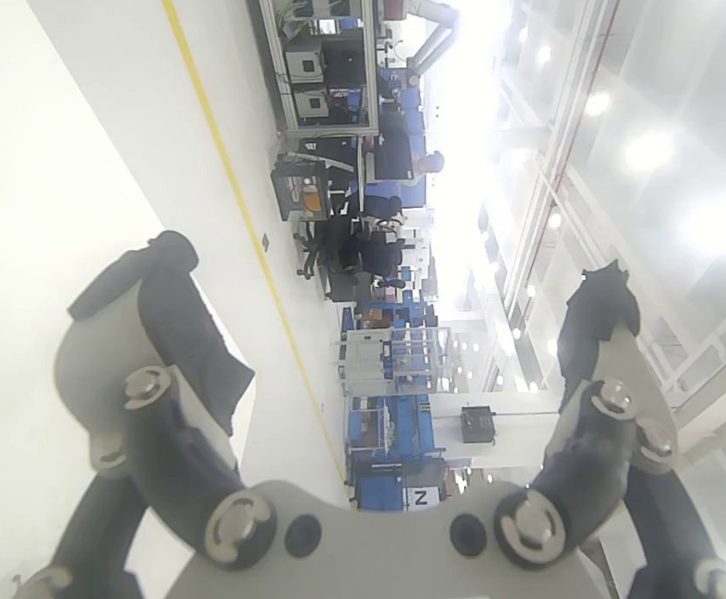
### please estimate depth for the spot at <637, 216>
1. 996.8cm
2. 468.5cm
2.

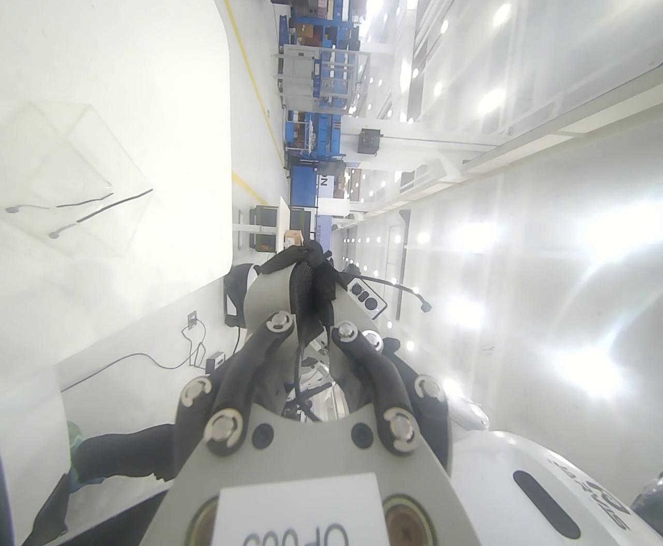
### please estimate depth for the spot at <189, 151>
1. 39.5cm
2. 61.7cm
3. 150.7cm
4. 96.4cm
1.

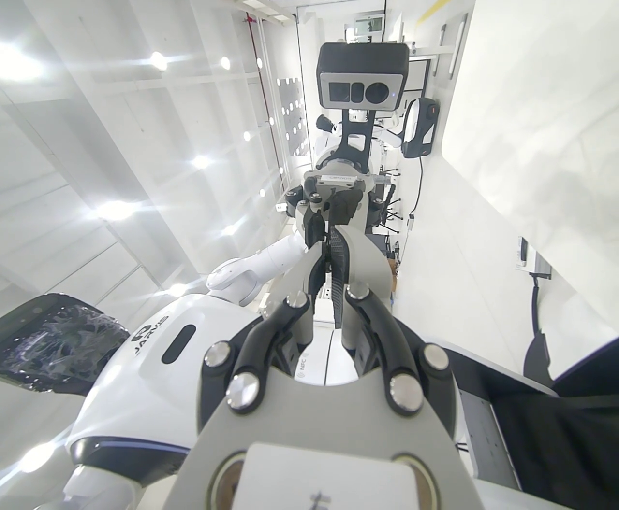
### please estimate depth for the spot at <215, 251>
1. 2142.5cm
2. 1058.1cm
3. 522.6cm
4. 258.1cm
3.

